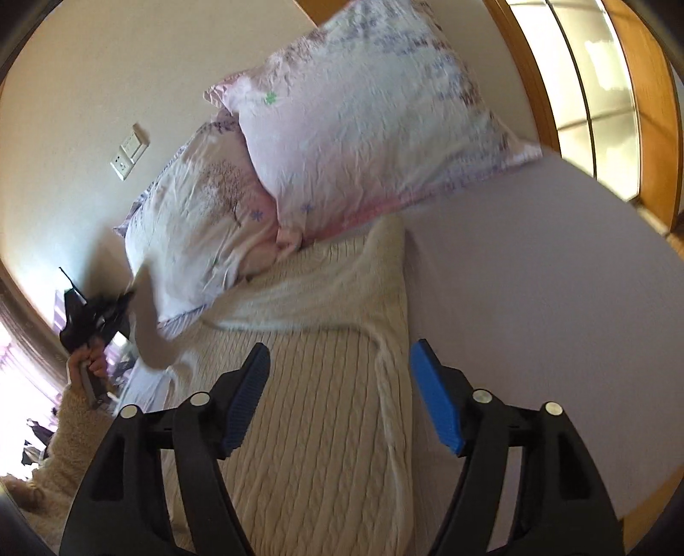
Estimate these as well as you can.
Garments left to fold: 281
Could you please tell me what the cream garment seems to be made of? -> It seems to be made of a soft, cable-patterned knitted yarn.
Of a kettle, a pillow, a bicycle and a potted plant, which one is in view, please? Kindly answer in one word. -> Pillow
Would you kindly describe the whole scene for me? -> A cream knitted garment is laid out on a bed with a greyish-lilac sheet, in front of two pale pillows with floral patterns. The black jaws of a gripper with blue pads are in the foreground, and on the left a hand holds another black device near a lifted part of the garment. A beige wall with white fittings and a wooden panel with pale panes are behind the bed.
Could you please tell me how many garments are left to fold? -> There are 281 garments left to fold.
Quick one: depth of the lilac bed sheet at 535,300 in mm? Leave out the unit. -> 184
